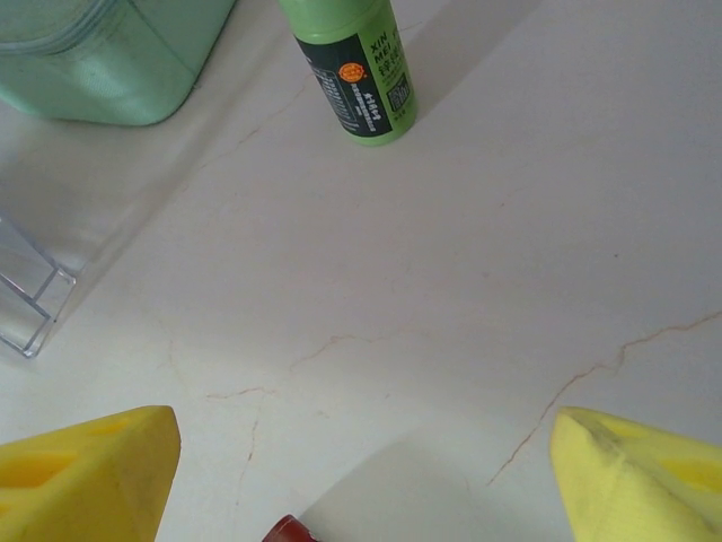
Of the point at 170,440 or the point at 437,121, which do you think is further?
the point at 437,121

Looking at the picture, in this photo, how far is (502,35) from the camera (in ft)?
0.92

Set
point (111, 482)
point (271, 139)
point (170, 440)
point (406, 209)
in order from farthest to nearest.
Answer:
point (271, 139) → point (406, 209) → point (170, 440) → point (111, 482)

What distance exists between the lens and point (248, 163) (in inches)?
12.03

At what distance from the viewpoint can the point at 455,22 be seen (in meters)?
0.29

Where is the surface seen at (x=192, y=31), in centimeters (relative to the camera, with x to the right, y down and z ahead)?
(-12.6, -18.2, 33.2)

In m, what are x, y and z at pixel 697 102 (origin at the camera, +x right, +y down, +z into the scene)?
(0.176, -0.088, 0.229)

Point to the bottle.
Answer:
[352,69]

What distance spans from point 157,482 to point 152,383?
20.2 cm

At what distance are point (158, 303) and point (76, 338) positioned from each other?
0.07 metres

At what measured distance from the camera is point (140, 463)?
0.262 ft

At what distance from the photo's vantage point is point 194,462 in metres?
0.24

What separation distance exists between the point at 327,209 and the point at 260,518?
17.3 centimetres

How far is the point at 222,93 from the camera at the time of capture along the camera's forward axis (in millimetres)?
338

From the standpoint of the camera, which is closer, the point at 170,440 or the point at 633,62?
the point at 170,440

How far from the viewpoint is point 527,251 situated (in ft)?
0.75

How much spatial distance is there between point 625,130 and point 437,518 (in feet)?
0.72

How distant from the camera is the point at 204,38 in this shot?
34.4 centimetres
